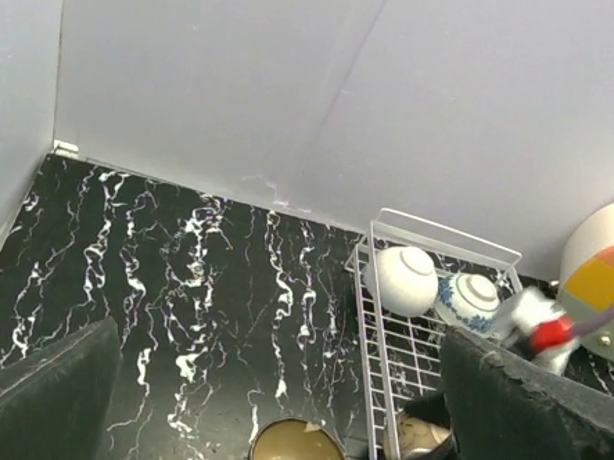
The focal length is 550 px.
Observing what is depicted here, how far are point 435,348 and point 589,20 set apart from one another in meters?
0.524

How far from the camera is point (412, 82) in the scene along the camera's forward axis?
0.844 m

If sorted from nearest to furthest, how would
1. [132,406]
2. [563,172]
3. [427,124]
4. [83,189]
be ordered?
[132,406], [83,189], [427,124], [563,172]

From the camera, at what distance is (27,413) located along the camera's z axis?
0.093m

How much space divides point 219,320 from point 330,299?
7.55 inches

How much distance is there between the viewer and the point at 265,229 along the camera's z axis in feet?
2.985

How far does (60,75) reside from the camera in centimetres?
80.8

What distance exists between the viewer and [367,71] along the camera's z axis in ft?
2.720

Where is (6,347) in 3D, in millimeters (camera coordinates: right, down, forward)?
(-341, 132, 591)

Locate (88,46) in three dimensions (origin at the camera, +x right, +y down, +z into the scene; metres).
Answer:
(-0.316, -0.264, 0.784)

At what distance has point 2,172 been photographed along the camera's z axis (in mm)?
696

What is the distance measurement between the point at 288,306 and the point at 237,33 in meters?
0.399

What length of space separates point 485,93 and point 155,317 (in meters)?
0.595

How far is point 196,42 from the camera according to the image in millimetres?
789

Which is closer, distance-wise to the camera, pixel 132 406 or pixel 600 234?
pixel 132 406

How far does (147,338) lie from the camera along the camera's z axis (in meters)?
0.669

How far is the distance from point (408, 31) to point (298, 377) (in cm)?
51.0

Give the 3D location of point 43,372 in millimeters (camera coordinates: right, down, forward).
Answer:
(-51, 28, 101)

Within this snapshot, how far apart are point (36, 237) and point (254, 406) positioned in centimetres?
37.1

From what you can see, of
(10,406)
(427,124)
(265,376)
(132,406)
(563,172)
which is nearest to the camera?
(10,406)

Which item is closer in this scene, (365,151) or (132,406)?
(132,406)

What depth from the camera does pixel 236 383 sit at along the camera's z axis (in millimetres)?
671
